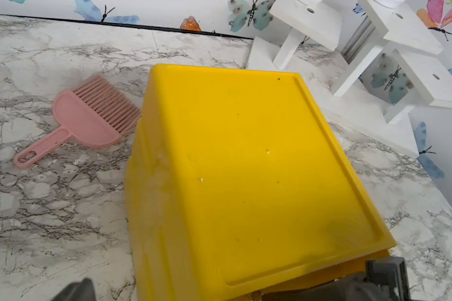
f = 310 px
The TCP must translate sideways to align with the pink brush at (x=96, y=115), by 7.6 inches to the left.
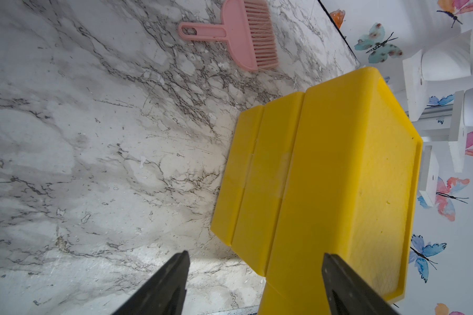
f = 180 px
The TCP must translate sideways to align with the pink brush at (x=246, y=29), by 0.6 inches to the left.
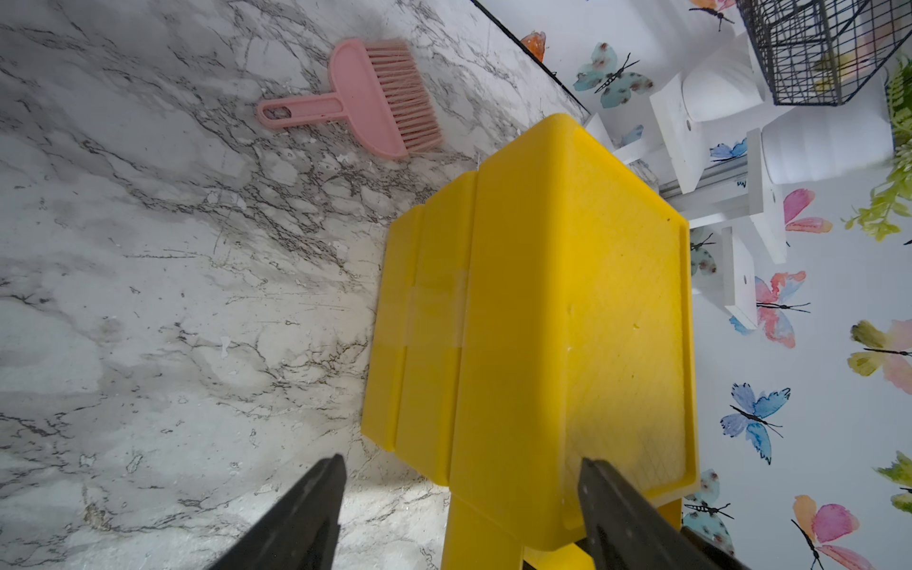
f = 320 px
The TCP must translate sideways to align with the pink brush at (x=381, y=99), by 3.4 inches to the left.
